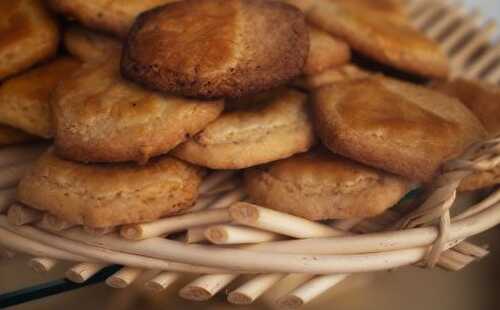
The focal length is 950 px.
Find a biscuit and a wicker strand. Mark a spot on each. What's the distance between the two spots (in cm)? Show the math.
Biscuit: at (109, 189), depth: about 32.0 cm
Wicker strand: at (124, 277), depth: about 32.1 cm
Offset in the image plane: about 3.0 cm
Depth offset = 32.1 - 32.0 = 0.1 cm
Total distance = sqrt(offset in the image plane^2 + depth offset^2) = sqrt(3.0^2 + 0.1^2) = 3.0 cm
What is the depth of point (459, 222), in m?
0.324
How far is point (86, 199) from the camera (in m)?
0.319
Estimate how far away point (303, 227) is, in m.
0.318
